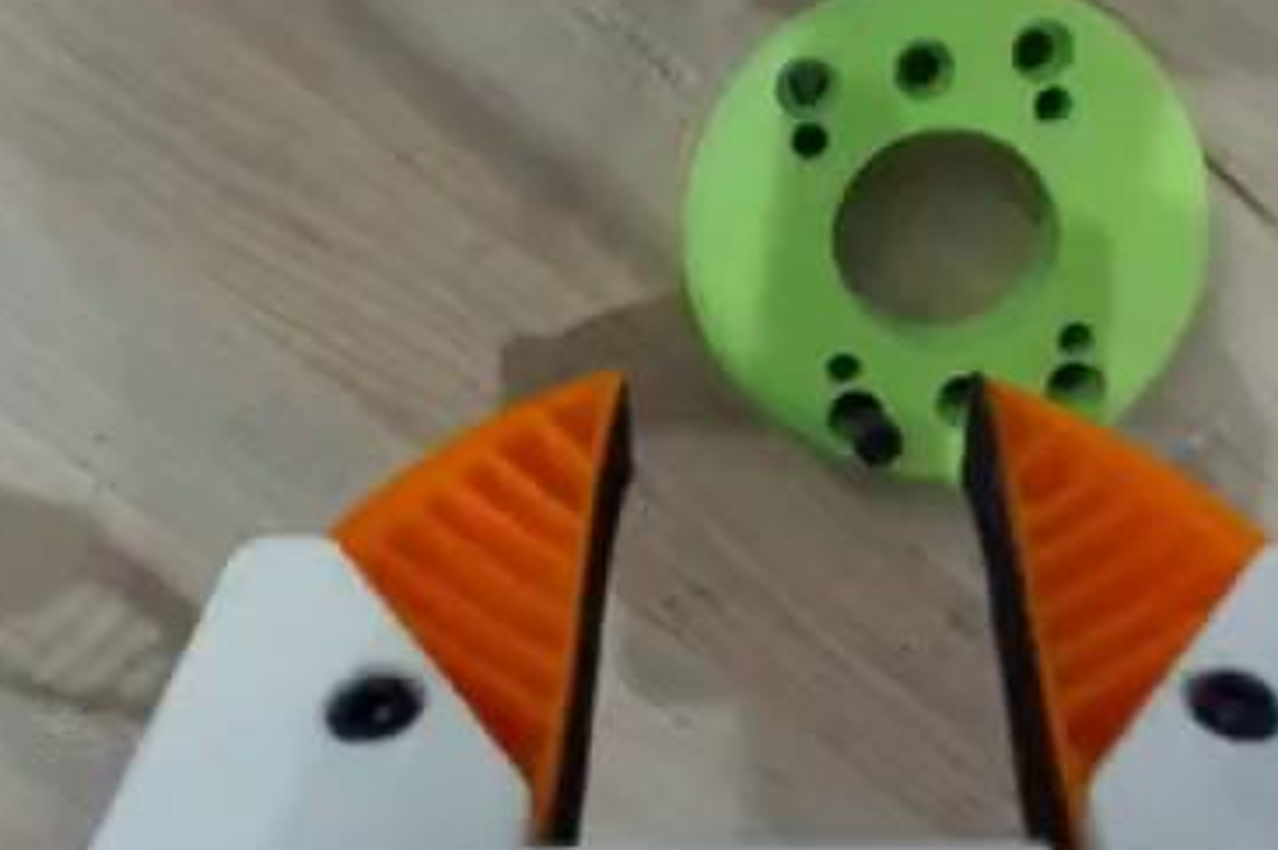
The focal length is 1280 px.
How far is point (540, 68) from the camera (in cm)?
22.8
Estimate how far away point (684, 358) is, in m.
0.242
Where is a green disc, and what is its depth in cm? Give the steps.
Pixel: (1045, 82)
Edges: (693, 308), (1189, 125)
Size in the image = √((1189 - 693)² + (308 - 125)²) = 529 px
True size ≈ 8.8 cm
Depth = focal length · true size / size in the image = 1280 · 8.8 / 529 = 21.3 cm
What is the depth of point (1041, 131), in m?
0.210
